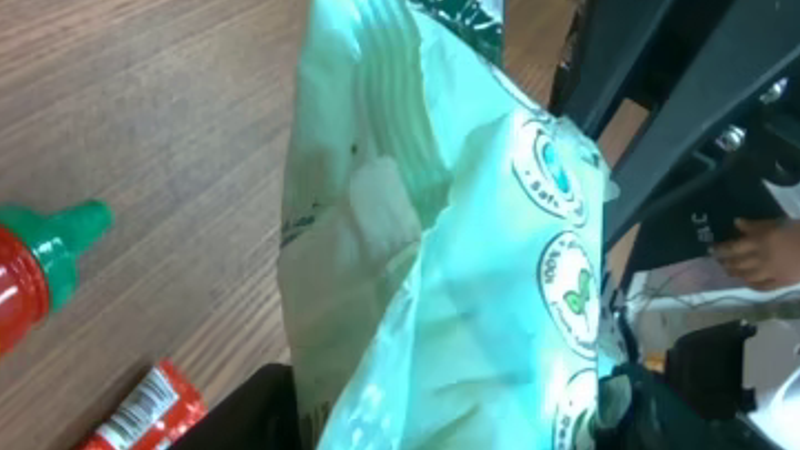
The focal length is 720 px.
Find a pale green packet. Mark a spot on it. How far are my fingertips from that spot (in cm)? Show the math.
Where the fingertips would meet: pixel (450, 399), depth ≈ 9.5 cm
Pale green packet: pixel (444, 185), depth ≈ 8.8 cm
Ahead = object depth - fingertip depth = 8.8 - 9.5 = -0.7 cm
Right of the fingertips ≈ -0.1 cm
Down from the fingertips ≈ -2.9 cm
Distance = √(ahead² + right² + down²) = √((-0.7)² + (-0.1)² + (-2.9)²) = 3.0 cm
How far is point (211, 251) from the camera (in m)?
0.324
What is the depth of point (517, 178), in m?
0.090
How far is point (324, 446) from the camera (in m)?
0.073
